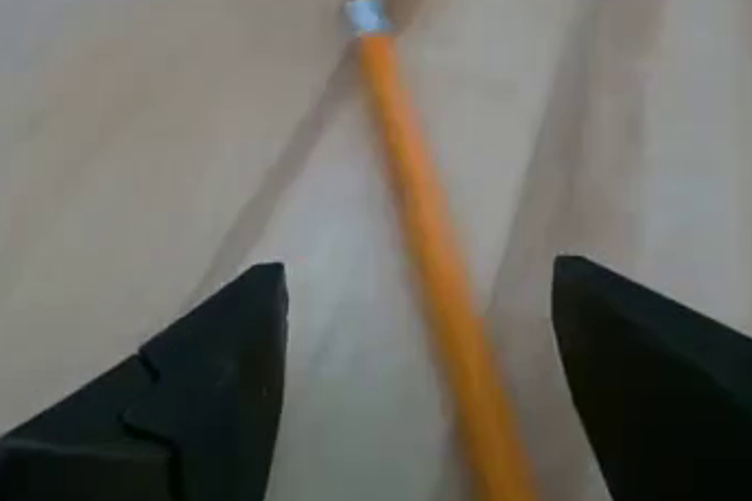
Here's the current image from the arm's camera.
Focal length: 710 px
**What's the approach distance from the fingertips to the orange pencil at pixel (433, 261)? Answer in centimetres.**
1.9

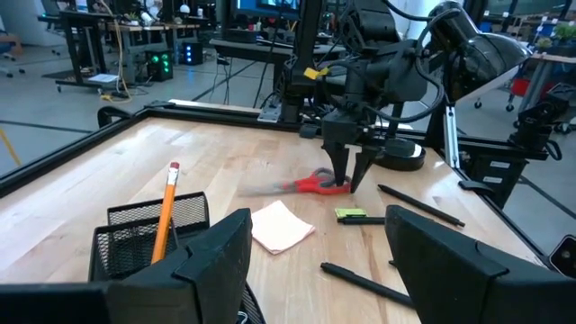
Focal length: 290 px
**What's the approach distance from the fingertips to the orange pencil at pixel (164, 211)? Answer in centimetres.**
10.2

